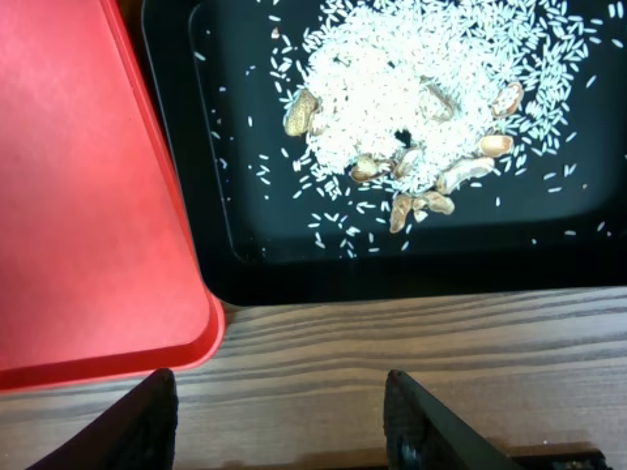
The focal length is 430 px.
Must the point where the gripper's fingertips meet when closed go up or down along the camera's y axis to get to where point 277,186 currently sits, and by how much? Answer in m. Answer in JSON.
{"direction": "up", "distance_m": 0.065}

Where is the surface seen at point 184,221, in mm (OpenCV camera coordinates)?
(-86, -9, 276)

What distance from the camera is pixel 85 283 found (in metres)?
0.306

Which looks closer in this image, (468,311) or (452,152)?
(452,152)

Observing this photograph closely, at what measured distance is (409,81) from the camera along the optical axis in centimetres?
23.2

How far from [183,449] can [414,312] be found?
240 mm

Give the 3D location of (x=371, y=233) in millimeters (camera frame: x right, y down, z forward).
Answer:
(36, -1, 273)

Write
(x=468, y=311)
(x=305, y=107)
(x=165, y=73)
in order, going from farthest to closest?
(x=468, y=311)
(x=305, y=107)
(x=165, y=73)

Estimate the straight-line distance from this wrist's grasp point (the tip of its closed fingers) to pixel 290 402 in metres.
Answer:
0.260

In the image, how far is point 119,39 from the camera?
0.230m

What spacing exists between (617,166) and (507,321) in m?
0.114

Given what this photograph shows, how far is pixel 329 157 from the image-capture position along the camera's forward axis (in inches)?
10.03

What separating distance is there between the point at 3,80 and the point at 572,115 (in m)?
0.339

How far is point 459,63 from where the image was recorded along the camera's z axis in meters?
0.231

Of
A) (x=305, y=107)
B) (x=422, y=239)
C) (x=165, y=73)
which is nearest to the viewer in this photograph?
(x=165, y=73)

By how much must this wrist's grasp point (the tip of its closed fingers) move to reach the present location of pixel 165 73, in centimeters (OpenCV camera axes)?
(-7.0, -11.9, 12.1)

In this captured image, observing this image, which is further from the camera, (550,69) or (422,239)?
(422,239)

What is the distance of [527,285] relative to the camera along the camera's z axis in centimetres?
25.1

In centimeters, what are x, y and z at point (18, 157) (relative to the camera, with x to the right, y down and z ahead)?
(-20.0, -5.3, 27.1)

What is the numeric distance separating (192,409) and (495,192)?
0.929ft

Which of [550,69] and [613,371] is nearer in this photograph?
[550,69]

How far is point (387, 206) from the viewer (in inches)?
10.46

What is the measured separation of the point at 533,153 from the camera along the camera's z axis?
0.814ft

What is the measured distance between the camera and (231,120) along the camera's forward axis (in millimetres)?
252

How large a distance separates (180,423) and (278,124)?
26.6 cm

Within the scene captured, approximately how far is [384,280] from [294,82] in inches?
5.14

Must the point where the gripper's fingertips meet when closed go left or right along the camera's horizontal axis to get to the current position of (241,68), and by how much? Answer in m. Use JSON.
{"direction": "left", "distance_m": 0.034}
